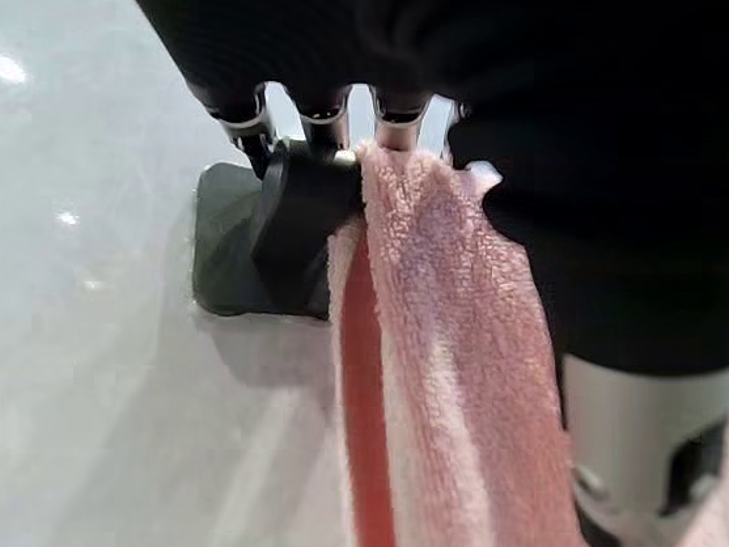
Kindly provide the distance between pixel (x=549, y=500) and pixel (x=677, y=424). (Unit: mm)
approx 96 millimeters
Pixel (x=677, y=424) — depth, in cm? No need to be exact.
Estimated at 6 centimeters.
